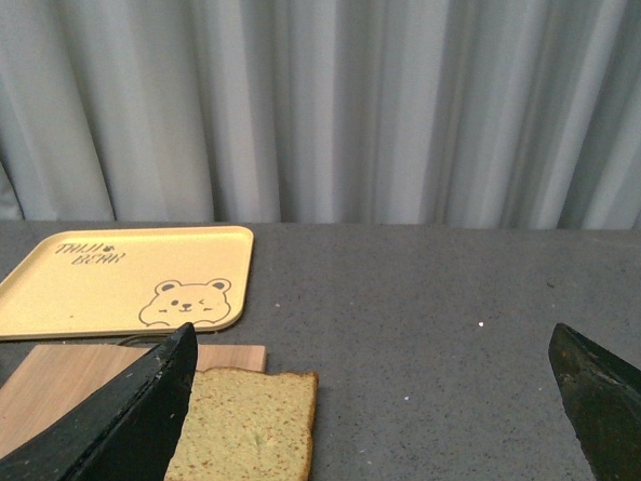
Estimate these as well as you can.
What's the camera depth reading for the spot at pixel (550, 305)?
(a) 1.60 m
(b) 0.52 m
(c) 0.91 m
b
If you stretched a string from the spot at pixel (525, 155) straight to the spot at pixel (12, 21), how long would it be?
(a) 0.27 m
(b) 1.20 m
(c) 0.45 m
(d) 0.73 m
d
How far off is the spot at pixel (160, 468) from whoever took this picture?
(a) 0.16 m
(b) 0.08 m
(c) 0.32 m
b
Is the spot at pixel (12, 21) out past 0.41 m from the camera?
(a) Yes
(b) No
a
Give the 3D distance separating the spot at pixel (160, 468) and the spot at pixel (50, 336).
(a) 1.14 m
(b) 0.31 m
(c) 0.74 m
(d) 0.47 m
d
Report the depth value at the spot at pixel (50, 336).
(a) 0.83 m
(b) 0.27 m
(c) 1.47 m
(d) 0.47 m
d
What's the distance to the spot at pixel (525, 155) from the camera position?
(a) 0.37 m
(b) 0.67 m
b
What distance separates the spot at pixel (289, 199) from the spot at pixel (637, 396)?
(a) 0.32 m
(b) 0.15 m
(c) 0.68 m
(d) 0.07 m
c
